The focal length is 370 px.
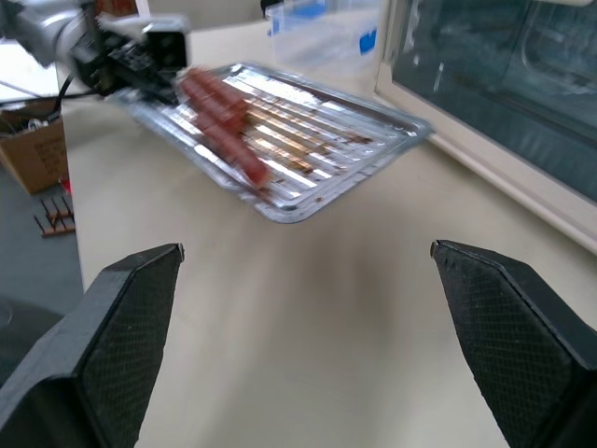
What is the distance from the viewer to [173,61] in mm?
340

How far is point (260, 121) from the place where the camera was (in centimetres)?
27.9

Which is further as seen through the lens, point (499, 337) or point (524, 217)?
point (524, 217)

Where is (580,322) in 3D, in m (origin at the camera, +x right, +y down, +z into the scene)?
(0.048, 0.017, 0.061)

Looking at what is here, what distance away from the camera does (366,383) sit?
181 millimetres

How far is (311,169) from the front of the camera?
0.221 metres

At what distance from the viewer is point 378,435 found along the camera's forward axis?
163 mm

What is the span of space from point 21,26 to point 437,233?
0.399 metres

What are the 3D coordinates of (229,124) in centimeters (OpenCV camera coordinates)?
(-4.4, -6.9, 25.6)

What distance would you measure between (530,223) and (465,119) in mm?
98

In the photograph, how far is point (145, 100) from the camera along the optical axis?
313mm

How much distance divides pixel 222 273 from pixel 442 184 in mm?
188

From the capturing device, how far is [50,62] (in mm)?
336

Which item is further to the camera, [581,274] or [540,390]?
[581,274]

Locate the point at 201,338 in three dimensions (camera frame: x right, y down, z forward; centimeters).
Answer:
(-5.1, 6.4, 20.5)

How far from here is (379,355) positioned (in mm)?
192

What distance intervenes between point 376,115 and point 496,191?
118 millimetres

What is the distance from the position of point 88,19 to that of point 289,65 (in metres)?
0.278

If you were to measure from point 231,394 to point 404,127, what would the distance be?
195mm

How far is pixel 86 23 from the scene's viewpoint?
30.3 cm

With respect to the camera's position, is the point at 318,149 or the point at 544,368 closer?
the point at 544,368
